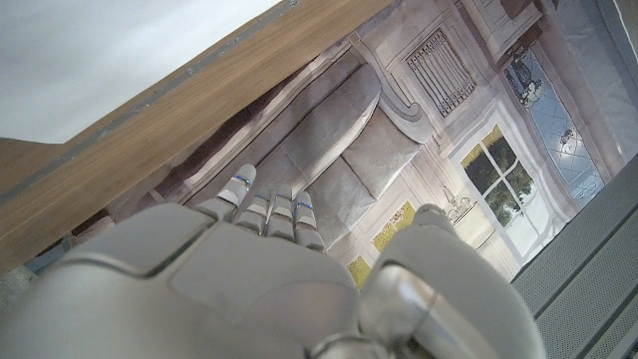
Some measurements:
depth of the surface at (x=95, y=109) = 0.210m
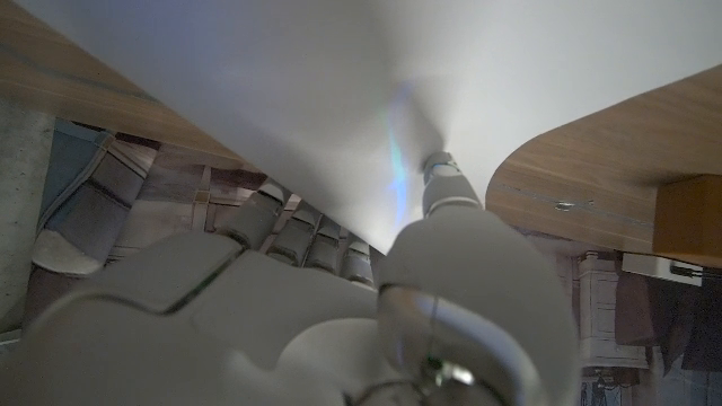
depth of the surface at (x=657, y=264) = 0.588m
